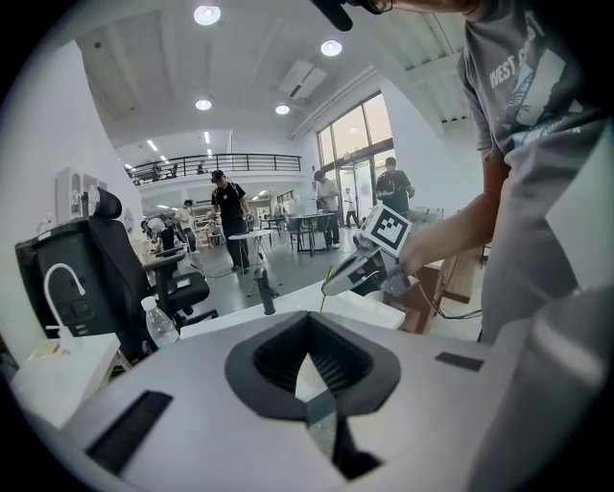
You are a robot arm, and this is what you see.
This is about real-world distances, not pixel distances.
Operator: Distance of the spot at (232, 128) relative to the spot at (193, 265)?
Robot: 575 cm
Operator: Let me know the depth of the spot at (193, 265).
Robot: 274 cm
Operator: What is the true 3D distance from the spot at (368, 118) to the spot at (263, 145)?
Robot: 445 cm
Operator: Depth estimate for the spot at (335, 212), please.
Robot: 283 cm
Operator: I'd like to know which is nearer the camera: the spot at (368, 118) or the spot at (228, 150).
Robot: the spot at (368, 118)
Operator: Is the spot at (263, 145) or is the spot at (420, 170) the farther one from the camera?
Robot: the spot at (263, 145)
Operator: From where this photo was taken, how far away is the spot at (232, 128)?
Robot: 477 cm
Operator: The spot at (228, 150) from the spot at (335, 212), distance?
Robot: 563 cm
